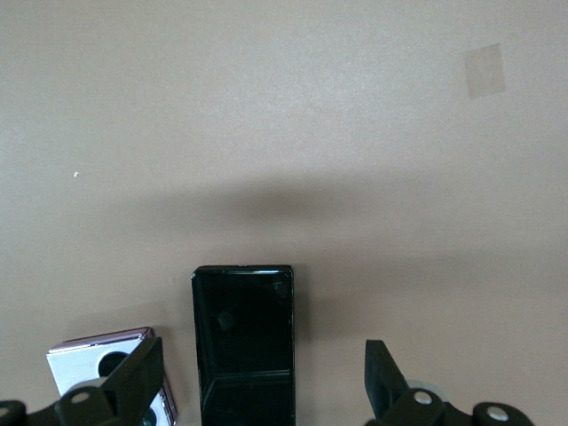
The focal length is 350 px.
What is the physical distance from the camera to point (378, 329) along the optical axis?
0.829 feet

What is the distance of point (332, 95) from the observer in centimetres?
22.2

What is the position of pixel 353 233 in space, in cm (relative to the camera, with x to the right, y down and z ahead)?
(4.6, 1.2, 23.9)

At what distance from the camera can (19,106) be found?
8.92 inches

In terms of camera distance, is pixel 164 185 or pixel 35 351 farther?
pixel 35 351

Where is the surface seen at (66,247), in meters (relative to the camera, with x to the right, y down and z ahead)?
(-0.159, 0.022, 0.245)

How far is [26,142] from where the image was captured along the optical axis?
0.23 m

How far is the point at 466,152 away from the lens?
0.745 feet

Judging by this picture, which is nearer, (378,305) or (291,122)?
(291,122)

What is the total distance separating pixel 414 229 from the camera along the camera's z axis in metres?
0.24

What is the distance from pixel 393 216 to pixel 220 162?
0.12 meters

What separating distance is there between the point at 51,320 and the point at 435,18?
0.34 meters

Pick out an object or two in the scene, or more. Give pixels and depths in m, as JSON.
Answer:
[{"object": "slab phone", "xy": [244, 341], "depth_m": 0.244}, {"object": "lilac-white phone", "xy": [100, 362], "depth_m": 0.244}]

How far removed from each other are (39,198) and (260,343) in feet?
0.61

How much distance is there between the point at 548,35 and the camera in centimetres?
21.2

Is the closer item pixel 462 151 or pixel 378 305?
pixel 462 151

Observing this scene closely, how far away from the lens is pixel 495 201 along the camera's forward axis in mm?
233

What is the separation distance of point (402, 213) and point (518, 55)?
12.2cm
